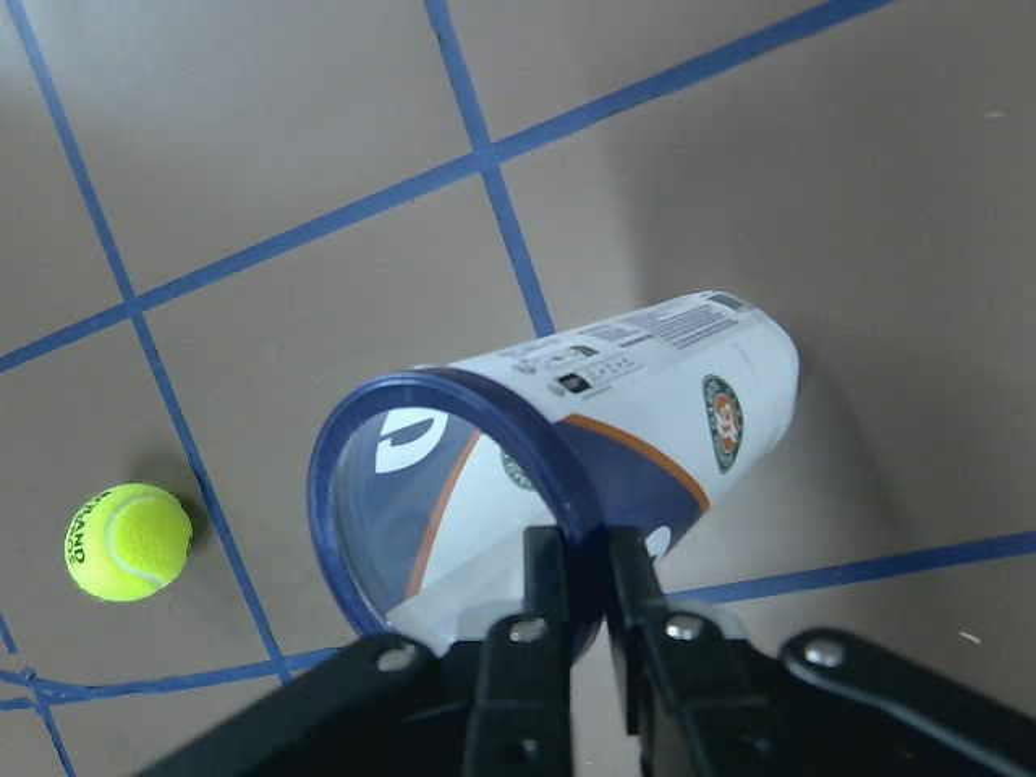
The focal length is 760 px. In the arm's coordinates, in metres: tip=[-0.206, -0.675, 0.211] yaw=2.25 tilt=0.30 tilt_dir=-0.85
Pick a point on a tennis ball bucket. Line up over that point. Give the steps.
Tennis ball bucket: pixel (627, 420)
Spot straight below the gripper: (585, 569)
Error right in the image ~ 0.003 m
Error up in the image ~ 0.026 m
Image right, in the arm's axes = (cos(yaw), sin(yaw)) = (cos(2.25), sin(2.25)) = (-0.628, 0.778)
Image up, in the arm's axes = (-sin(yaw), cos(yaw)) = (-0.778, -0.628)
Move = error right * image right + error up * image up = 0.003 * (-0.628, 0.778) + 0.026 * (-0.778, -0.628) = (-0.022, -0.014) m
Goal = tip + move = (-0.206, -0.675) + (-0.022, -0.014) = (-0.228, -0.689) m
Distance to move = sqrt((-0.022)**2 + (-0.014)**2) = 0.026 m
Lined up before moving (within 0.02 m)? 0.026 >= 0.02, so no
